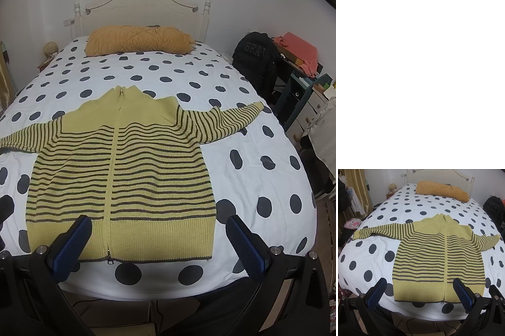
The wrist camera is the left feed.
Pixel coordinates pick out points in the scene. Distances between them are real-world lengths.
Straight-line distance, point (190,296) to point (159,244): 0.189 metres.
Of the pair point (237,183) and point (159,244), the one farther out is point (237,183).
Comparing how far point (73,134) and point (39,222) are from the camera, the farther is point (73,134).
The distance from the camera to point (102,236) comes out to 0.304 metres.
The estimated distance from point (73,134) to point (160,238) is 0.411 metres.
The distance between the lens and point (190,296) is 0.313 metres.
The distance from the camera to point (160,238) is 0.321 metres.
